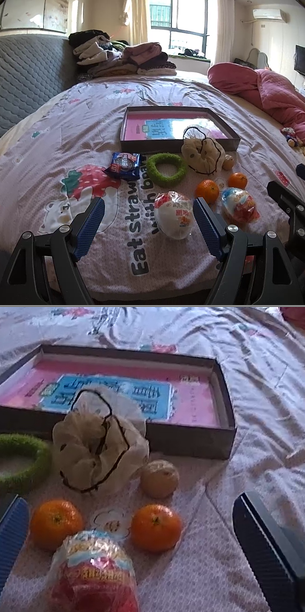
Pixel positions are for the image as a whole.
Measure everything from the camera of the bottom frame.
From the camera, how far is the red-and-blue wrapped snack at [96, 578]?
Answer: approx. 6.7 inches
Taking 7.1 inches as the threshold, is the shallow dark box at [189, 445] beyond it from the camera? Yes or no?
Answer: yes
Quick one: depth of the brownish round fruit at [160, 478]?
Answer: approx. 10.8 inches
